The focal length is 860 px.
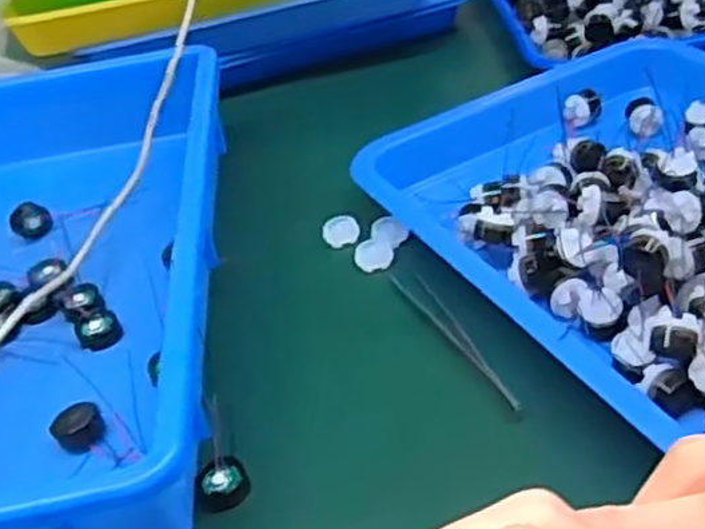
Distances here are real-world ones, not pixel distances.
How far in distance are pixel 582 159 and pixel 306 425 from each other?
0.727ft

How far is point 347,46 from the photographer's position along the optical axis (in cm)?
75.3

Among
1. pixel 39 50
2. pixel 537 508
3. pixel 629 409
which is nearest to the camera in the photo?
pixel 537 508

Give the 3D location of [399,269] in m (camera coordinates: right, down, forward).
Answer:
(0.027, 0.003, 0.487)

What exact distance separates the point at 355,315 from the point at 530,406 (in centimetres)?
11.9

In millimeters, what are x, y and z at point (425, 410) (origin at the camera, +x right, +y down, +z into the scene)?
(34, 68, 399)

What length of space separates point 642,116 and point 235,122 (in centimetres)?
33.0

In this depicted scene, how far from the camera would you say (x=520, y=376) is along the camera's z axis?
0.392 metres

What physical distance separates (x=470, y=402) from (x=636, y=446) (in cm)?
8.5

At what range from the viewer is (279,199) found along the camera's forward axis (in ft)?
1.928

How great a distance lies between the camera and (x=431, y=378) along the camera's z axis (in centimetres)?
41.1

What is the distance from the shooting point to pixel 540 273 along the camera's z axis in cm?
43.1

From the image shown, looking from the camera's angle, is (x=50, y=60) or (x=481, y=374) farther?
(x=50, y=60)

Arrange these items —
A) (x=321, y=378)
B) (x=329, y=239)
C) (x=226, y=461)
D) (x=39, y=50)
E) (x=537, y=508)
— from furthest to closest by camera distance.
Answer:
(x=39, y=50) → (x=329, y=239) → (x=321, y=378) → (x=226, y=461) → (x=537, y=508)

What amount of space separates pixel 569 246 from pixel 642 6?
288 mm

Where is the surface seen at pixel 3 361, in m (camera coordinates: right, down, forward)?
(-0.177, 0.050, 0.480)

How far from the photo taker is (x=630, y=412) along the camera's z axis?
1.095ft

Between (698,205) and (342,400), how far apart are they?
202 millimetres

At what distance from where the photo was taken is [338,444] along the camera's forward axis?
0.397 m

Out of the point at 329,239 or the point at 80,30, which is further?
the point at 80,30

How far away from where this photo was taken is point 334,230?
521 mm

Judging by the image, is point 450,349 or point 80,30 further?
point 80,30

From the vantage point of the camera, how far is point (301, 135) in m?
0.680
